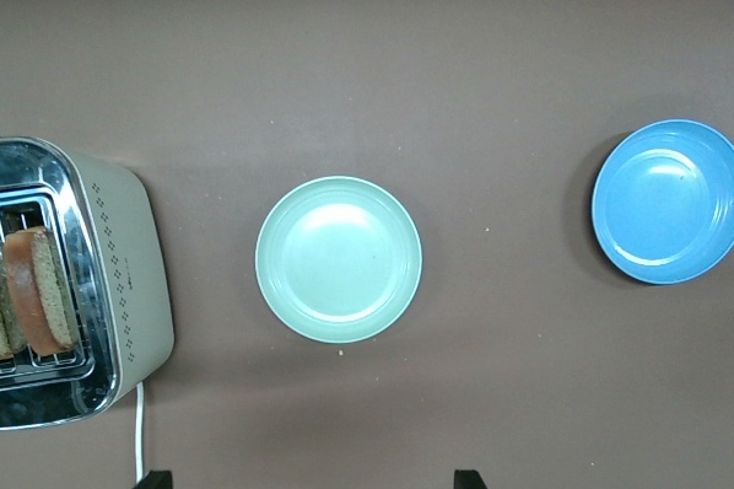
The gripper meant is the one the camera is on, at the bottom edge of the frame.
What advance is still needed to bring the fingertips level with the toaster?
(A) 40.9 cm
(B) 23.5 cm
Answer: B
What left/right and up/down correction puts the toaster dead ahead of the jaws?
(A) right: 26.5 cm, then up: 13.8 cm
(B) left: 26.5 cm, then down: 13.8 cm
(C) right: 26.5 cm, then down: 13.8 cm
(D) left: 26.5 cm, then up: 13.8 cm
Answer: D
